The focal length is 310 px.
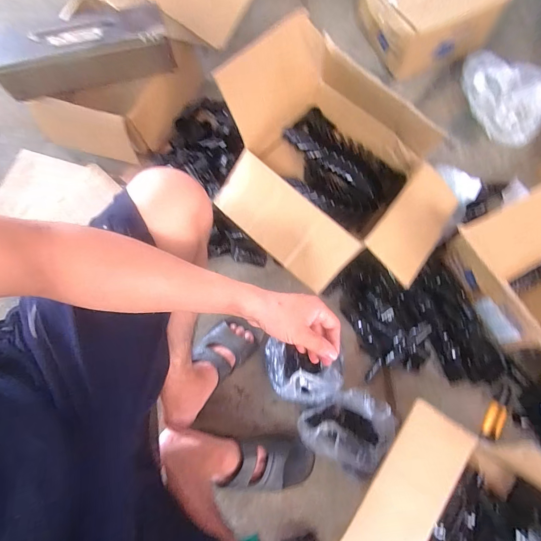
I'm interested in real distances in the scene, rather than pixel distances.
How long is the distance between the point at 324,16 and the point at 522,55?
0.717 m

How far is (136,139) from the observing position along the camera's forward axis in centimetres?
83.5

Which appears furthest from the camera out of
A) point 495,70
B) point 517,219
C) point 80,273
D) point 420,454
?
point 495,70

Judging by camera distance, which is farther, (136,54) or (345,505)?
(136,54)

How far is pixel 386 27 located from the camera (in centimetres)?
95.5

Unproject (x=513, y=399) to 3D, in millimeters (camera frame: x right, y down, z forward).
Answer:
(575, 305, 702)

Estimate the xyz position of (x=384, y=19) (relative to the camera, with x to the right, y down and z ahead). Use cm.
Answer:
(33.3, -72.6, 94.1)

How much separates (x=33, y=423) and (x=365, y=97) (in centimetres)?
79.2

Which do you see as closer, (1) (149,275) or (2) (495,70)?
(1) (149,275)

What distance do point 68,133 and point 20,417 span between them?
808mm

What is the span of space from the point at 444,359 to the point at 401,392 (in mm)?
126

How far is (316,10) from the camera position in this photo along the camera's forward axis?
47.50 inches

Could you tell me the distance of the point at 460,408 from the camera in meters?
0.684

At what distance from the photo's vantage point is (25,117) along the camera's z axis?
3.049ft

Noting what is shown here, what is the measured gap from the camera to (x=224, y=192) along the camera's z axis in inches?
27.03

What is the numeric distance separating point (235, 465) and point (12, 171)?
996 mm

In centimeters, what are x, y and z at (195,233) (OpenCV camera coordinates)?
(-10.6, -5.1, 46.0)

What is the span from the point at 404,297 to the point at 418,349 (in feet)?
0.447

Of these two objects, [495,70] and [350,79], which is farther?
[495,70]

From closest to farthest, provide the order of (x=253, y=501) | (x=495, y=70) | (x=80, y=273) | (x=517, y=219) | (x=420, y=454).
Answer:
(x=80, y=273), (x=420, y=454), (x=253, y=501), (x=517, y=219), (x=495, y=70)

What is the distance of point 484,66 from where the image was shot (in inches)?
35.67

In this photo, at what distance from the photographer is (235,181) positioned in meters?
0.669

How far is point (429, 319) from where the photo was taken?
0.718 metres
